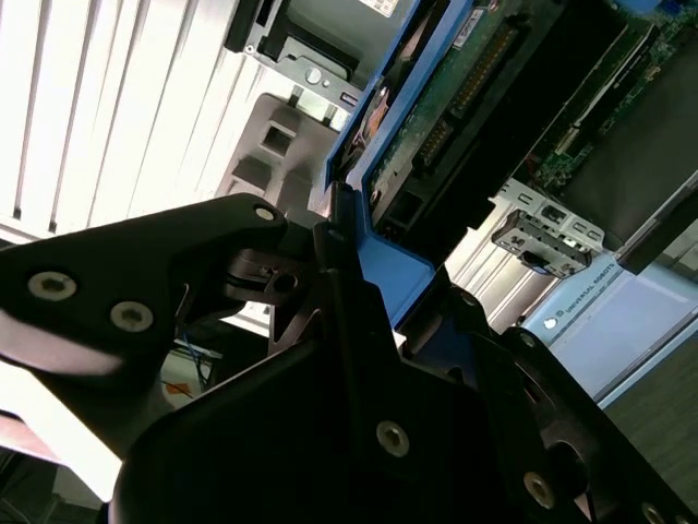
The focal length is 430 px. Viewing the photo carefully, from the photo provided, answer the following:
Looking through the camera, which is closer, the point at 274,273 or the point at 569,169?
the point at 274,273

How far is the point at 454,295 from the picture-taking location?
12.9cm

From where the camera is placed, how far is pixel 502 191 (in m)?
0.313

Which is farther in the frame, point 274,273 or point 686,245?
point 686,245

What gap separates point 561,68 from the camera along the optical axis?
0.108 meters

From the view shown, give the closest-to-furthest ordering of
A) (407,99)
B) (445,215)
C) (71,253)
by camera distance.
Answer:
(71,253)
(445,215)
(407,99)

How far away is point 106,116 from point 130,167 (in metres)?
0.057

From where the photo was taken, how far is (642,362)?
60.3 cm

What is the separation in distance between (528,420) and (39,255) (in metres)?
0.093

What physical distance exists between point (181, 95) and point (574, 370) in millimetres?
609

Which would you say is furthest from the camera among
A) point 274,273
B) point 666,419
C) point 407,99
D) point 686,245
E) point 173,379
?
point 666,419

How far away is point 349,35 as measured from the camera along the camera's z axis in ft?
0.895

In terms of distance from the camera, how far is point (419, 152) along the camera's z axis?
12.9 cm

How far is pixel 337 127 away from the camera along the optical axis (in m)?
0.458

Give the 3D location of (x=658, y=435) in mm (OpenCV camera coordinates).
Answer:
(1492, 844, 2054)

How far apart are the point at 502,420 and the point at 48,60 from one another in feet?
1.718

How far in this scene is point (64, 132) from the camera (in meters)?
0.460

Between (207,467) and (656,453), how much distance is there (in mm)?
2750

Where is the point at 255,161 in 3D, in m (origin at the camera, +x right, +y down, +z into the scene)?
(-0.100, -0.107, 0.469)

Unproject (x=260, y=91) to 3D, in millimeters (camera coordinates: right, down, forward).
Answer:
(-90, -172, 439)

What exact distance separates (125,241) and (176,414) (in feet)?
0.121

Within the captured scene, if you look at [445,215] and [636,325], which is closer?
[445,215]

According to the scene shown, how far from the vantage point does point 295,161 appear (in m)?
0.470
